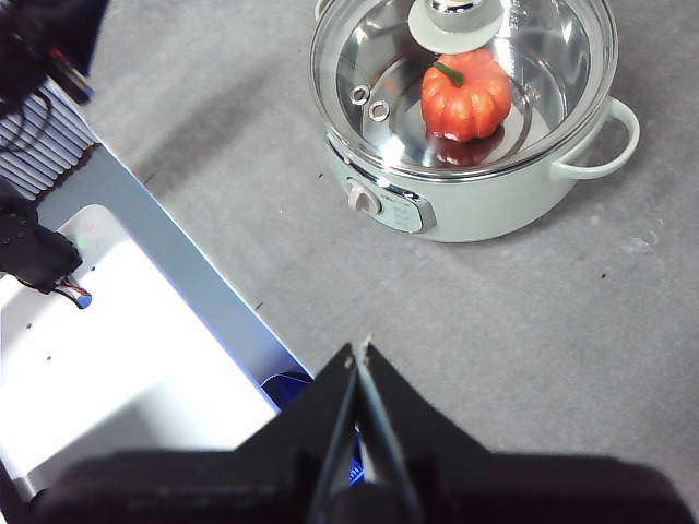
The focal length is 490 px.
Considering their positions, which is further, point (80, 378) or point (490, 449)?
point (80, 378)

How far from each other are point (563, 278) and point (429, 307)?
124 millimetres

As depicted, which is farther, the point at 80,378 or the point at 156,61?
the point at 156,61

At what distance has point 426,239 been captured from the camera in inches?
19.39

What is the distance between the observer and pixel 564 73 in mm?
441

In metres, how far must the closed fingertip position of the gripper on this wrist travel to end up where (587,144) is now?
0.32

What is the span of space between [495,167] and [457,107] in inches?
3.53

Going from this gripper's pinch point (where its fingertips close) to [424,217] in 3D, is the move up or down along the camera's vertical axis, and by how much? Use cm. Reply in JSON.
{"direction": "up", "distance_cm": 6.2}

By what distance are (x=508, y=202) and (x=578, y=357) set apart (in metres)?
0.15

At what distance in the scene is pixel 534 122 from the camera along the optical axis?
1.551ft

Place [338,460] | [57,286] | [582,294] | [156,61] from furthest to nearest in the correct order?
[156,61] → [57,286] → [582,294] → [338,460]

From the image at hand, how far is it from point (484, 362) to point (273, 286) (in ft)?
0.72

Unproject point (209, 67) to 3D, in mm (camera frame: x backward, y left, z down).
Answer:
(-631, 190, -247)

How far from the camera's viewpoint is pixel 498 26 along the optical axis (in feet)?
1.19

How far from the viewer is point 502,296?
45.8 cm

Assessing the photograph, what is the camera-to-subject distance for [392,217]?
0.43m

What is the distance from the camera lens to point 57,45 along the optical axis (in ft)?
1.35

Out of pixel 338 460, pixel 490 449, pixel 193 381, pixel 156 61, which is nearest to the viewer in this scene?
pixel 338 460

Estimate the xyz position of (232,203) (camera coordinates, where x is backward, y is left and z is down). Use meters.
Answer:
(-0.550, 0.141, -0.064)

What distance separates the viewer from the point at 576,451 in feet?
1.32

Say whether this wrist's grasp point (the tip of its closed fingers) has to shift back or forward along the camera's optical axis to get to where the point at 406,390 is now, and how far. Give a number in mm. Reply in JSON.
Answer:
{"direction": "back", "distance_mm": 33}

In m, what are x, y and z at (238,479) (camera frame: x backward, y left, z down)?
(-0.054, 0.013, 0.024)

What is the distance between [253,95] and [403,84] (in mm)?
196

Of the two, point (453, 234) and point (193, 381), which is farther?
point (193, 381)

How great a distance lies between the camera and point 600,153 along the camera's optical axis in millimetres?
488

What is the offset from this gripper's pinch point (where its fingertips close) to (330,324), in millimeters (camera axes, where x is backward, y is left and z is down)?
(-346, 27, 37)

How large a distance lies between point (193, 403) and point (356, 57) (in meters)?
0.36
